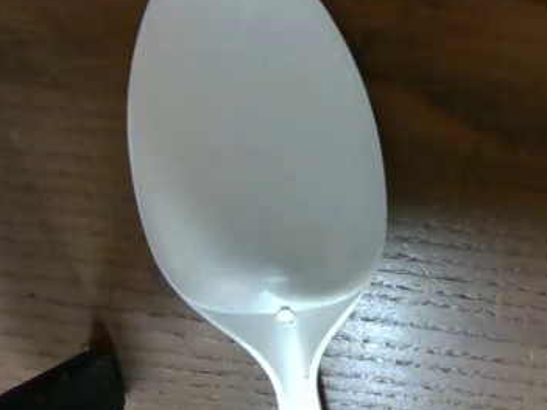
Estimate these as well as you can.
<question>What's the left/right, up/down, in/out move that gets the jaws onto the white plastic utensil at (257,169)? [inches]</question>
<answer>left by 0.5 / up by 1.7 / back by 0.0</answer>
